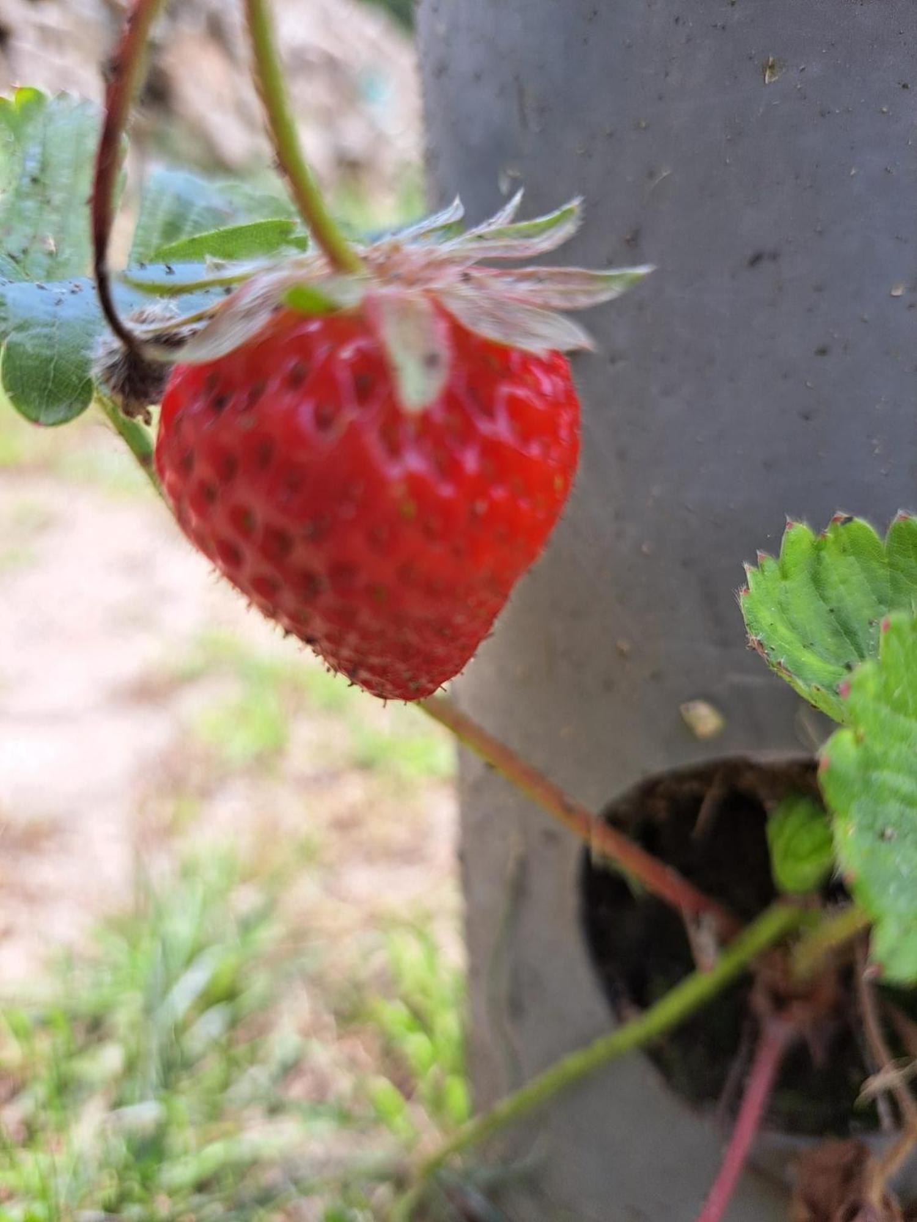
Question: Now find how far the strawberry calyx at (x=414, y=293) is from the strawberry at (x=383, y=442). Measure in cm.
Answer: It's about 1.0 centimetres.

Question: What's the grasp width for the strawberry stem at (x=583, y=821) (cm)?
Answer: Close to 0.2 centimetres.

Question: depth of the strawberry at (x=383, y=442)
Measure in cm.
Answer: Roughly 10.2 centimetres.

Question: How far is the strawberry stem at (x=583, y=821) from me, looking through this camera (cm)?
Answer: About 14.1 centimetres from the camera.

